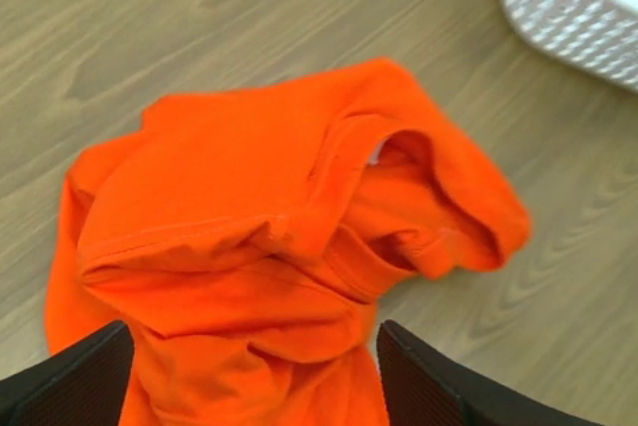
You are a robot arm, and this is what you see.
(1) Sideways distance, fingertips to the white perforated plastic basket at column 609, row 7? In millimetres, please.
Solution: About 207 millimetres right.
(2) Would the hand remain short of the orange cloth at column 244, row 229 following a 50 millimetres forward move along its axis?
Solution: Yes
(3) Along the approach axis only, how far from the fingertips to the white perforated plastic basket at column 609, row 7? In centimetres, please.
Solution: Approximately 23.4 centimetres.
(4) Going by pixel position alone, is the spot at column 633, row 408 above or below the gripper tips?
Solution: The spot at column 633, row 408 appears below the gripper tips in the photo.
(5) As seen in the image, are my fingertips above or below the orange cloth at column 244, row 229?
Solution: In the image, the fingertips are below the orange cloth at column 244, row 229.
